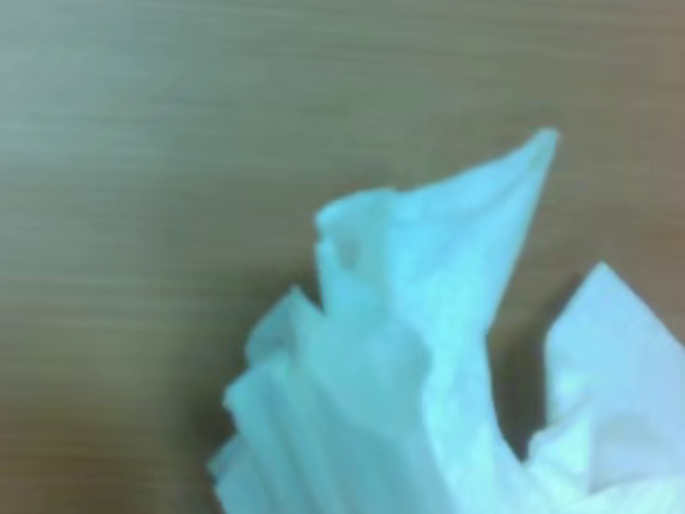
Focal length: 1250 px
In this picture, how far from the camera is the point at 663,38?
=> 0.152 metres
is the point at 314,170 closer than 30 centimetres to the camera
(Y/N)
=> Y
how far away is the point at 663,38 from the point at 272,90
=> 0.047 metres
